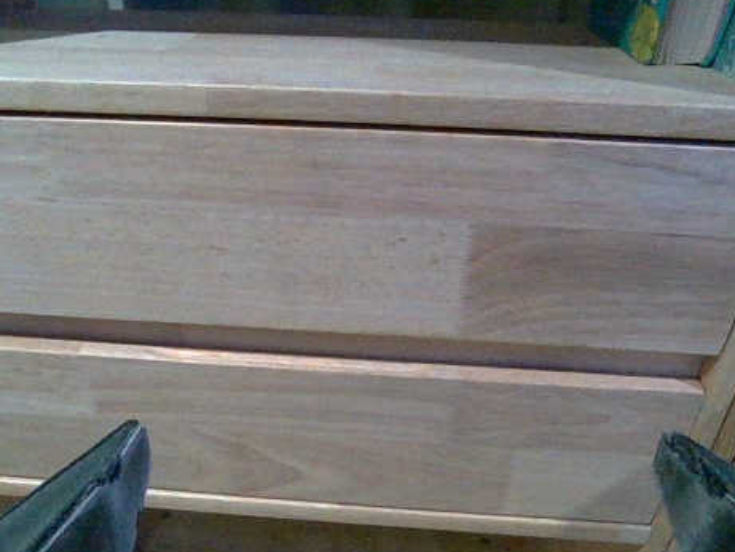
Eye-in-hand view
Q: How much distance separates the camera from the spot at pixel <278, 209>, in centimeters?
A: ~37cm
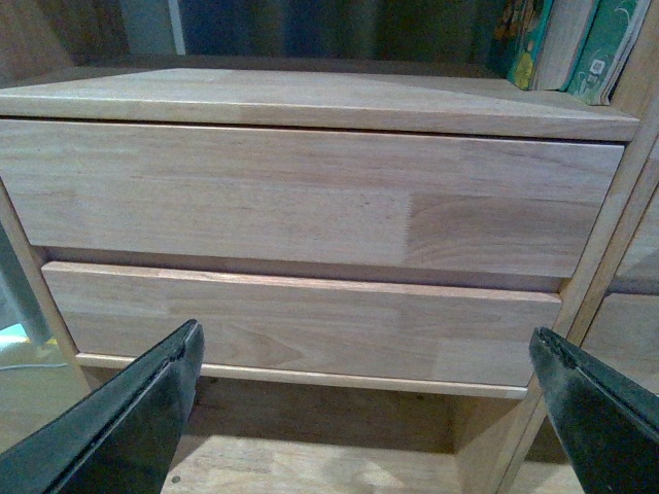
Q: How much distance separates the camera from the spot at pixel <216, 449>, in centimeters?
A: ~78cm
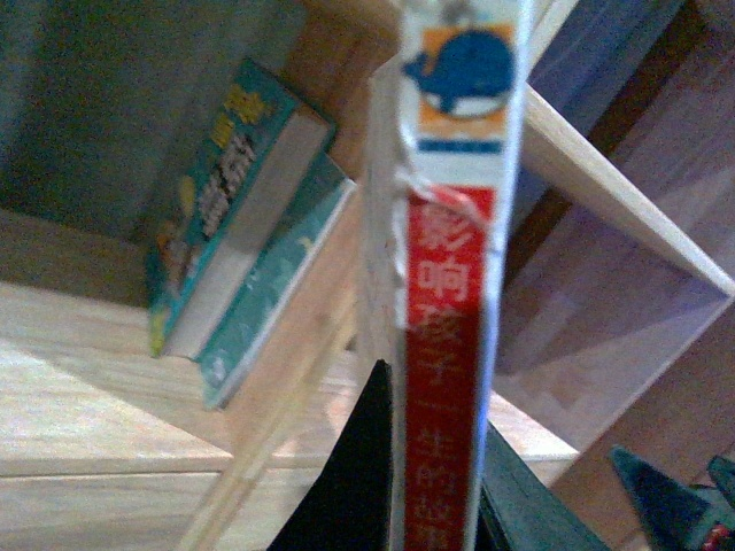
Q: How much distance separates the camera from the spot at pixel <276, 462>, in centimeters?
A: ~39cm
